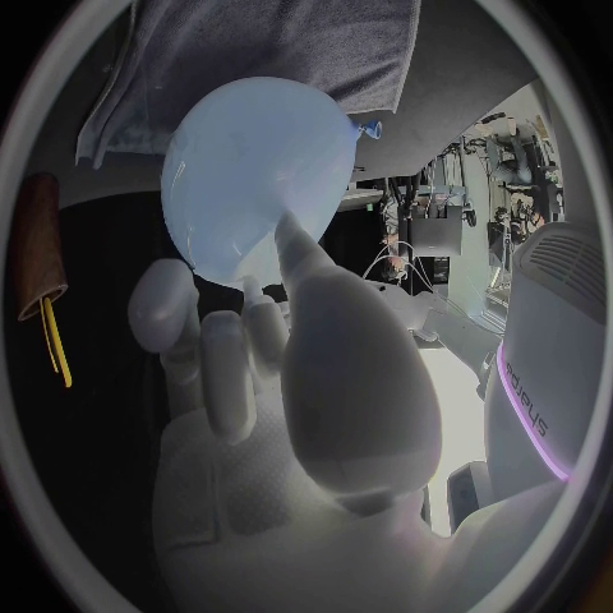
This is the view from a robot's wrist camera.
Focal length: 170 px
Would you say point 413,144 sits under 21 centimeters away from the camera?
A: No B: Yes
A
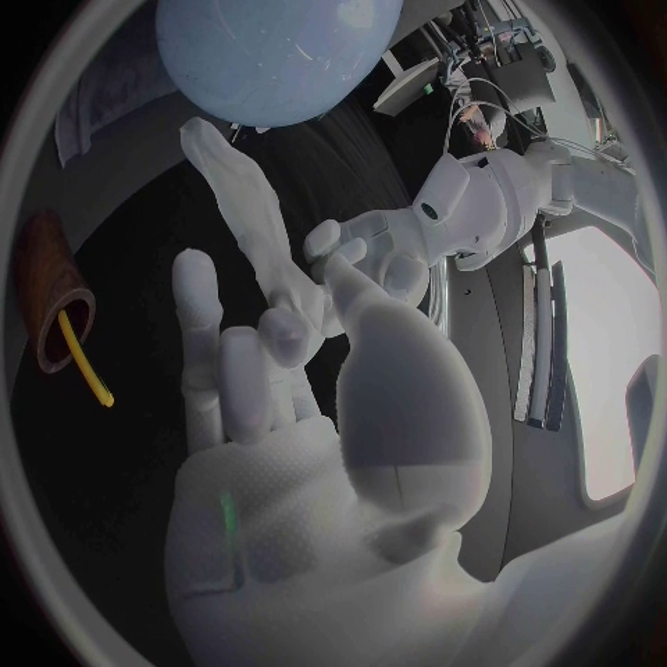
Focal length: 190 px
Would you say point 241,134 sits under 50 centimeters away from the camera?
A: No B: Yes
B
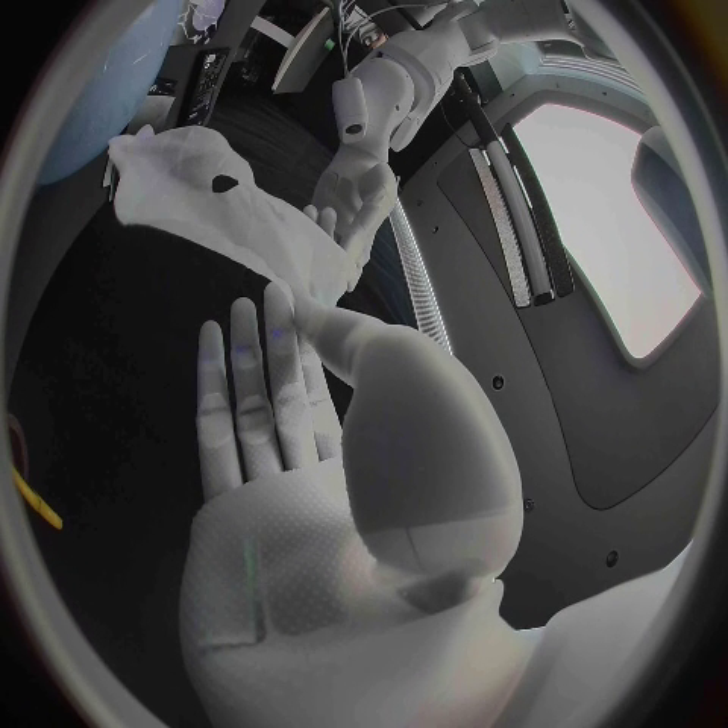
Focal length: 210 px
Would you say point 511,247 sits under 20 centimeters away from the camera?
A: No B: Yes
A
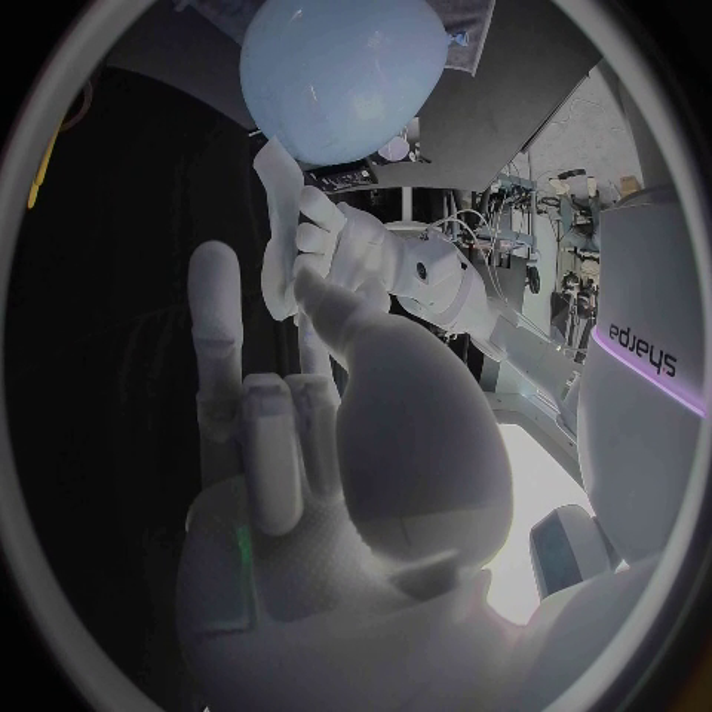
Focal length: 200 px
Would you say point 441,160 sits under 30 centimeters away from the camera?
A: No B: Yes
A
